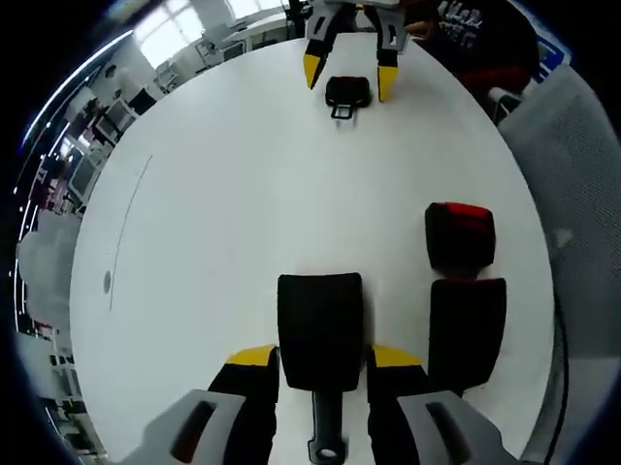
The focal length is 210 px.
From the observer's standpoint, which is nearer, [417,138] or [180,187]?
[417,138]

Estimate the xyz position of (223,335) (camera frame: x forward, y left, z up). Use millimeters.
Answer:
(157, 85, -80)

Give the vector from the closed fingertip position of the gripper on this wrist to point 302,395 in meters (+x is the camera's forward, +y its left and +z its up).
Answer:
(0.017, 0.016, -0.061)

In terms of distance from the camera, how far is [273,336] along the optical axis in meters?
0.150

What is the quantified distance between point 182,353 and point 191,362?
0.050 feet

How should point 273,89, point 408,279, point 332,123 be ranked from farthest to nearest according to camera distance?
point 273,89 > point 332,123 > point 408,279

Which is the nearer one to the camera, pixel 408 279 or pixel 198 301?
pixel 408 279

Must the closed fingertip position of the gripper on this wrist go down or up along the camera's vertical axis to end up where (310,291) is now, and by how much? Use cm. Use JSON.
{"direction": "up", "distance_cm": 3.4}

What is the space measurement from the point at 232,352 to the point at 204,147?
26.5 cm

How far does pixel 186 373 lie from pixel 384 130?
33.5 cm

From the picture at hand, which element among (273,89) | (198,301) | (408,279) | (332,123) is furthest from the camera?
(273,89)

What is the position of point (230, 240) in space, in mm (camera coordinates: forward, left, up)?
(182, 83, 5)

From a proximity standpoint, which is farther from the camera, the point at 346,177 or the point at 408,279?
the point at 346,177

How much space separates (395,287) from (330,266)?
52 millimetres

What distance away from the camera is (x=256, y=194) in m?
0.191

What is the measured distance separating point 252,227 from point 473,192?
0.214 meters

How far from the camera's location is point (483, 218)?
0.370 feet

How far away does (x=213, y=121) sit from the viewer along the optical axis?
257mm

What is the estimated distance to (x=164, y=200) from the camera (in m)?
0.225

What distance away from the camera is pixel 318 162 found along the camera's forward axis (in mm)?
189

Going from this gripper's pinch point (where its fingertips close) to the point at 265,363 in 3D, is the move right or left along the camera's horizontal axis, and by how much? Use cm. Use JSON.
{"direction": "left", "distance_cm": 2.8}

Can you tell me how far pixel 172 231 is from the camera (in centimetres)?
20.4

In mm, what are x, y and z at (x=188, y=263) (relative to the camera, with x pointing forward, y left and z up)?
(185, 136, -19)

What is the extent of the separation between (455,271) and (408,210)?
64 mm

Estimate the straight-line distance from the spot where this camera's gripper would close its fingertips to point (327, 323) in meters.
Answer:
0.022

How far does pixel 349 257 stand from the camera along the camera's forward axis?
0.158 m

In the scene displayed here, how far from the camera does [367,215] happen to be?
6.48 inches
